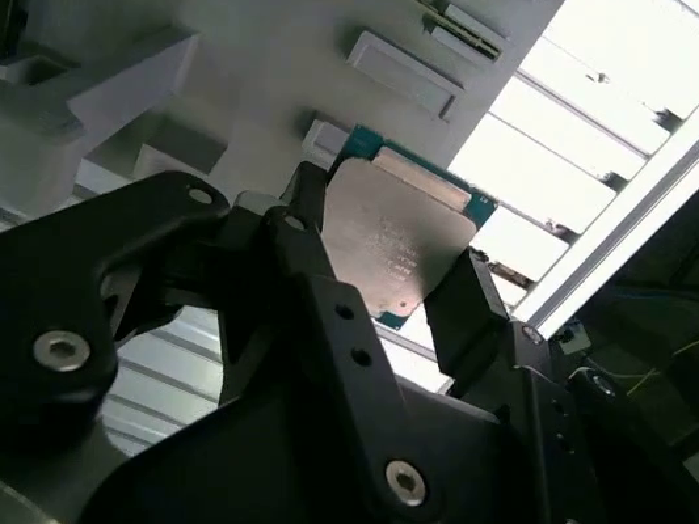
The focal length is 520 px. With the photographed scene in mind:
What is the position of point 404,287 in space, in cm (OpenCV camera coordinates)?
(1.6, 0.7, 15.1)

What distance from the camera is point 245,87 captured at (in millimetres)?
260

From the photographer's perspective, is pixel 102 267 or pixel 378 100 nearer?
pixel 102 267

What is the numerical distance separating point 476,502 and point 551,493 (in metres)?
0.010

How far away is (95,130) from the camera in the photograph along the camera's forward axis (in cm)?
17.5

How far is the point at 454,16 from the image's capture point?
217 mm

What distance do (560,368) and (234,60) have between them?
0.213m

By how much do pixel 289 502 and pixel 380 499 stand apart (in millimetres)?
12

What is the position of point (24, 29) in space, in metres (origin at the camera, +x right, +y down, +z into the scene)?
(-0.159, -0.114, 0.250)

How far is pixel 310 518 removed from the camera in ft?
0.202

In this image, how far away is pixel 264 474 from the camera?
0.064 metres

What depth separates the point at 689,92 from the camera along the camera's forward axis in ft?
0.858

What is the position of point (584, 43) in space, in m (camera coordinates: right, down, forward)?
(0.115, -0.107, 0.251)

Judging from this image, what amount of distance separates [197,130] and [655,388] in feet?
5.148

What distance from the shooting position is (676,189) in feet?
0.939

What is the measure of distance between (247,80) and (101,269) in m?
0.205

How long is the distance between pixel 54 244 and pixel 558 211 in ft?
0.913

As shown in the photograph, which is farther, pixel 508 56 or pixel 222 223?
pixel 508 56

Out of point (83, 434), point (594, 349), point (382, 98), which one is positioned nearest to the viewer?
point (83, 434)

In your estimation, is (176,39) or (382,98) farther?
(382,98)

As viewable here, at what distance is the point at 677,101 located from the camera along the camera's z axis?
26.4cm

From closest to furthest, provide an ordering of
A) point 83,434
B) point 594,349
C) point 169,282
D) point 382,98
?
point 83,434 < point 169,282 < point 382,98 < point 594,349

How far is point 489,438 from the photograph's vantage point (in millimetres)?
86
